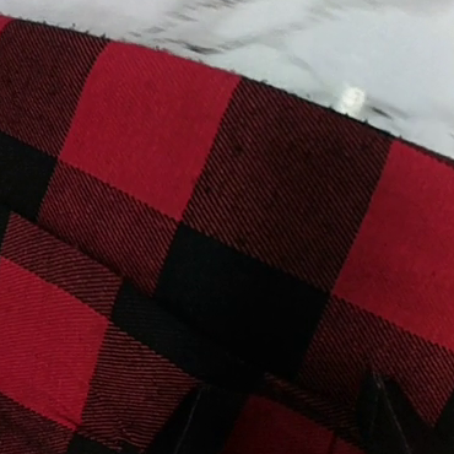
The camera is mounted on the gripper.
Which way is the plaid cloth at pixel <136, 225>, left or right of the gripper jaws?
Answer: Left, as far as I can tell.
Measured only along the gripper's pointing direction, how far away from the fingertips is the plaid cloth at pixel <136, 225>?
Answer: About 2.2 centimeters along the axis.
